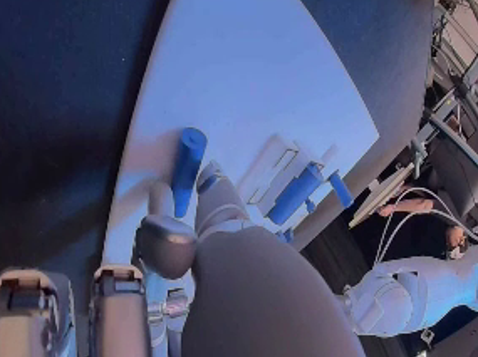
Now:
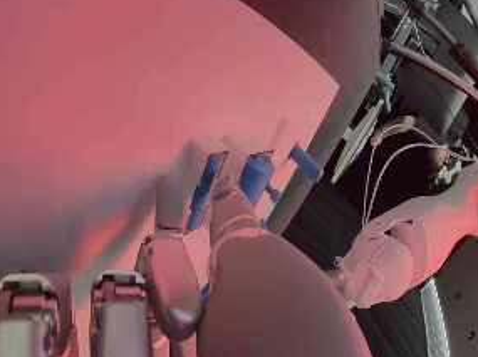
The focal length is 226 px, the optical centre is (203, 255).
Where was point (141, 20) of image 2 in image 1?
[283, 39]
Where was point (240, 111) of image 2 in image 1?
[309, 125]
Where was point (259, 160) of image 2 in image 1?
[314, 168]
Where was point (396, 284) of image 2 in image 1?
[394, 321]
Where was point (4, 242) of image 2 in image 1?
[147, 134]
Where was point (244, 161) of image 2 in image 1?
[304, 165]
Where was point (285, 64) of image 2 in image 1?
[347, 103]
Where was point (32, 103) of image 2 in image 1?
[214, 52]
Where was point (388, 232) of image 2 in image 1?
[395, 275]
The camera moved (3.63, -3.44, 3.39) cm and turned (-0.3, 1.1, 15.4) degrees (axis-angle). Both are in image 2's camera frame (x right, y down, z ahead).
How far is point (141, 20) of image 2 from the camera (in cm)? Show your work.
In image 1: (283, 39)
Lens distortion: too large to triangulate
Depth ≈ 6.1 cm
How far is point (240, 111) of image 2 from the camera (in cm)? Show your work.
In image 1: (309, 125)
Lens distortion: too large to triangulate
Depth ≈ 13.7 cm
